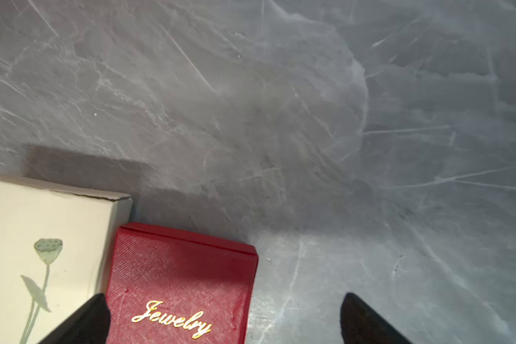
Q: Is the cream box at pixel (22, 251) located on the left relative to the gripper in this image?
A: yes
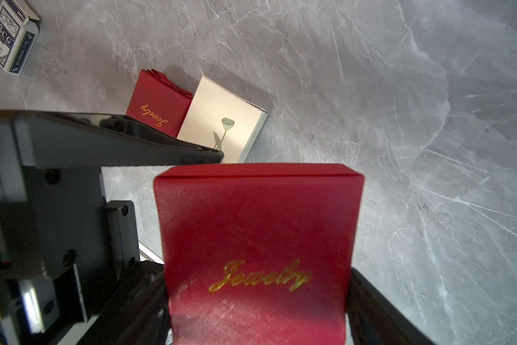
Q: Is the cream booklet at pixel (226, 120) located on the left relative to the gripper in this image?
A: yes
